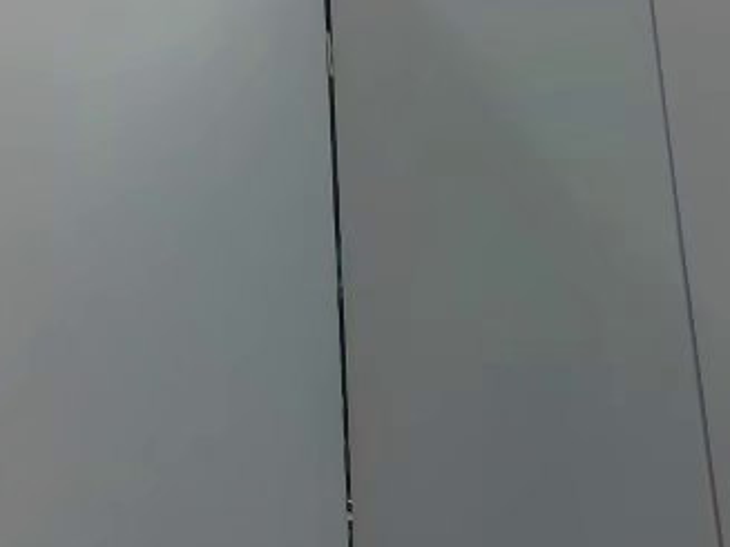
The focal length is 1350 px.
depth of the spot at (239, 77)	117.4 cm
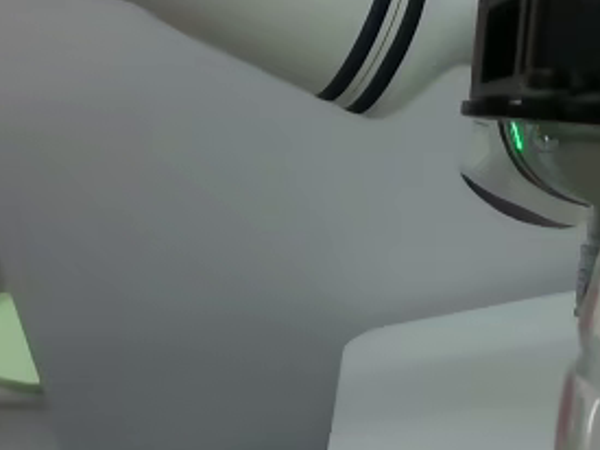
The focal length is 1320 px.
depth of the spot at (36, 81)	83.7 cm
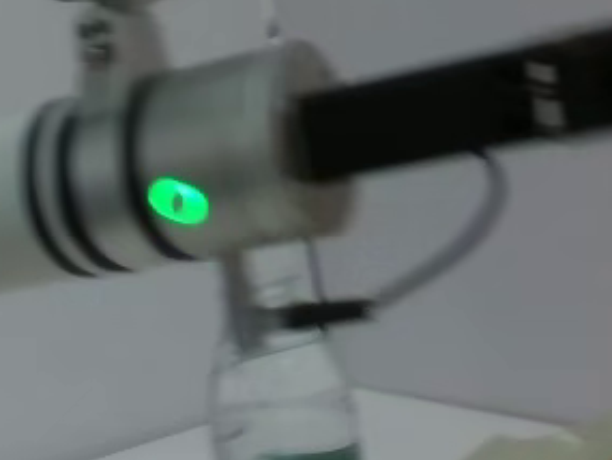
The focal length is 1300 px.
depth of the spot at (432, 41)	86.3 cm
